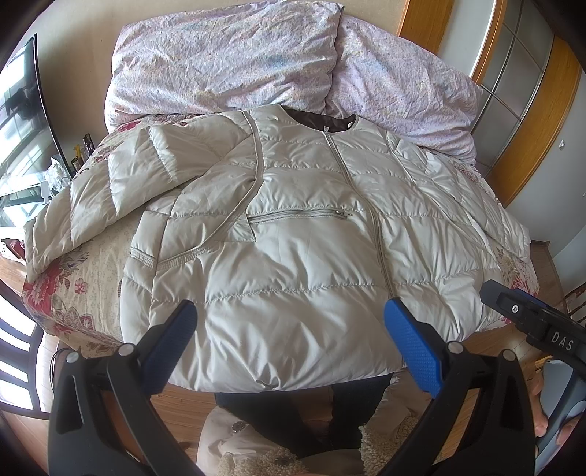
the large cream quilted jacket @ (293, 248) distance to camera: 23.5 centimetres.
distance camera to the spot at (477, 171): 58.9 centimetres.
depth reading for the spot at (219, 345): 16.7 centimetres.
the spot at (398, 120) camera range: 51.5 centimetres.
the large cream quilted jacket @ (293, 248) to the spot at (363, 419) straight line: 33.9 centimetres.
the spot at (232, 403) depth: 35.1 centimetres.
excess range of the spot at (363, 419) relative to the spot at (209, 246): 5.2 centimetres.
